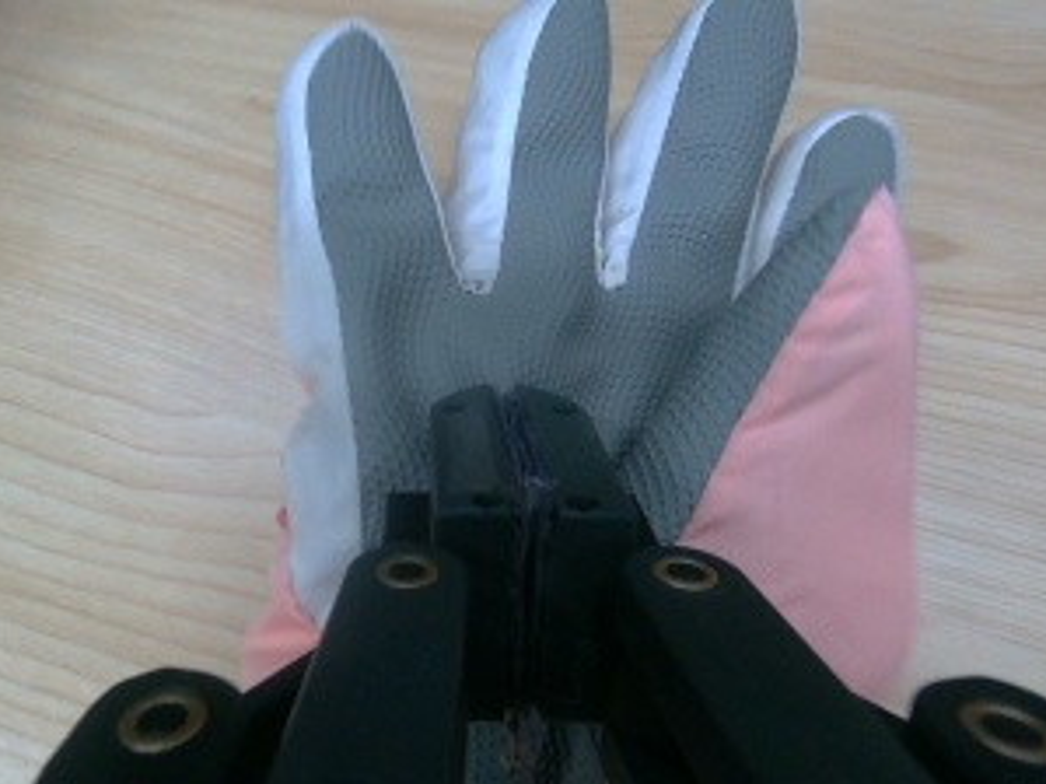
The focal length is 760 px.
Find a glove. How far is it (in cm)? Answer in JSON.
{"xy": [669, 288], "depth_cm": 15.4}
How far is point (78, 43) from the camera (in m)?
0.236
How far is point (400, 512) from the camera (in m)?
0.092
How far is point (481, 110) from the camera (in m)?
0.168
